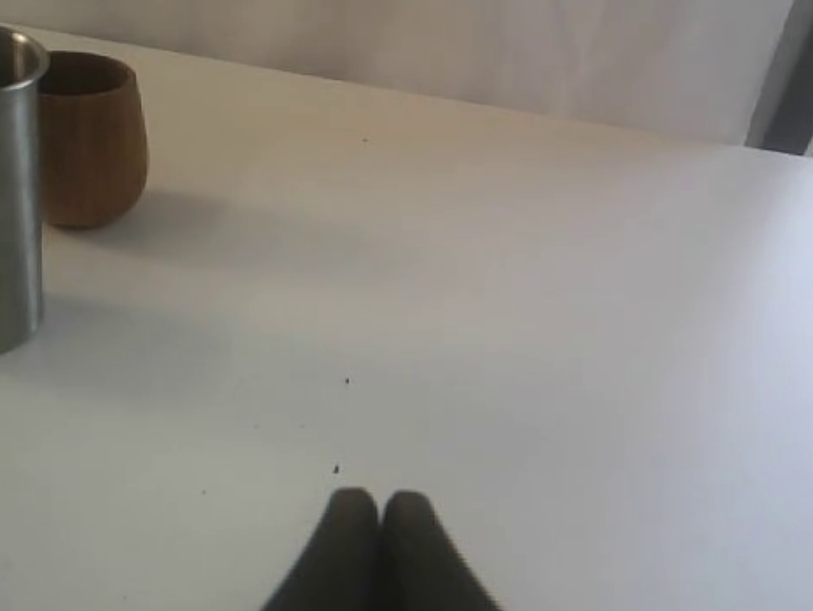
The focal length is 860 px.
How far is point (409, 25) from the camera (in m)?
0.673
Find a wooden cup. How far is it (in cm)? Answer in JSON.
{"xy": [91, 119], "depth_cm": 41.5}
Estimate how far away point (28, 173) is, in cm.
33.4
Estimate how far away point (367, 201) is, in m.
0.530
